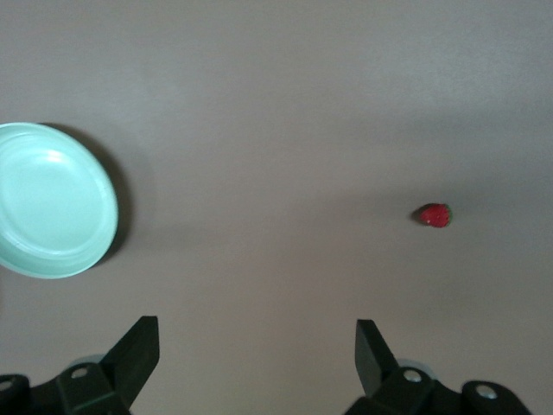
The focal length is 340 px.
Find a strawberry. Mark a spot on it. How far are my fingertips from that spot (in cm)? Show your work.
Where the fingertips would meet: at (258, 337), depth ≈ 16.4 cm
Strawberry: at (435, 215), depth ≈ 40.9 cm
Forward = object depth − fingertip depth = 40.9 − 16.4 = 24.5 cm
Right of the fingertips ≈ 20.2 cm
Down from the fingertips ≈ -5.7 cm
Total distance = √(forward² + right² + down²) = √(24.5² + 20.2² + (-5.7)²) = 32.3 cm
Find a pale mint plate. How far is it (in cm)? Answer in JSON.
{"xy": [58, 201], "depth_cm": 42.9}
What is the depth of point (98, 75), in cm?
39.1
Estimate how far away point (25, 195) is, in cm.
42.7
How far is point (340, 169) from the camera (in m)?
0.418
